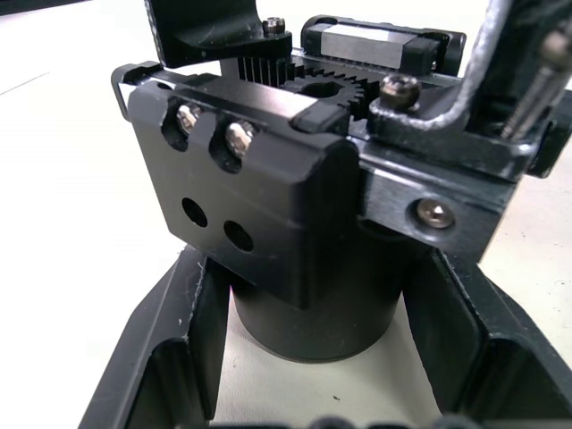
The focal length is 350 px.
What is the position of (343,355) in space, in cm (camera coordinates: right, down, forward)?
(1.4, 3.5, 8.6)

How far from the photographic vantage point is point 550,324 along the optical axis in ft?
0.298

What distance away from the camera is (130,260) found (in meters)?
0.114

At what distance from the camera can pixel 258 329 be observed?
0.272 ft

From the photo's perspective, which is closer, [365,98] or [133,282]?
[365,98]

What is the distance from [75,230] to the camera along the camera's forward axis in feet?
0.415

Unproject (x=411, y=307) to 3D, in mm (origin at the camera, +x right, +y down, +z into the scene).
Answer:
(28, 22, 78)

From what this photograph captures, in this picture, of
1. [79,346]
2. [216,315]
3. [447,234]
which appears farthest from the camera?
[79,346]

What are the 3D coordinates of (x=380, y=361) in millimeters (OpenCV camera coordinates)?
(24, 38, 87)

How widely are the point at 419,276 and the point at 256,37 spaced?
0.061 m

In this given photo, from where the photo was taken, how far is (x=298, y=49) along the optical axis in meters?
0.079

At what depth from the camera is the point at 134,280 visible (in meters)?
0.108

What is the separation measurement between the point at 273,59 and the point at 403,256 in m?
0.048

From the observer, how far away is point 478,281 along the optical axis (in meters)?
0.065

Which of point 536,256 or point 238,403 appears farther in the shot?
point 536,256

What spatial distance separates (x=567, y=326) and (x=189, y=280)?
0.317 ft

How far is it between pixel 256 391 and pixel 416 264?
48mm

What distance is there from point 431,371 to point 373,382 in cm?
1.8

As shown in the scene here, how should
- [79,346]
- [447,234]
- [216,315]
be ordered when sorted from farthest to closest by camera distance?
[79,346]
[216,315]
[447,234]

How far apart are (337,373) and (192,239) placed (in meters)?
0.051

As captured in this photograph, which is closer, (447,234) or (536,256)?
(447,234)

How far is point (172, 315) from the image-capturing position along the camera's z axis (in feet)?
0.198

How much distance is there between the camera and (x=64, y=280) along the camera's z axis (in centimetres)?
11.0
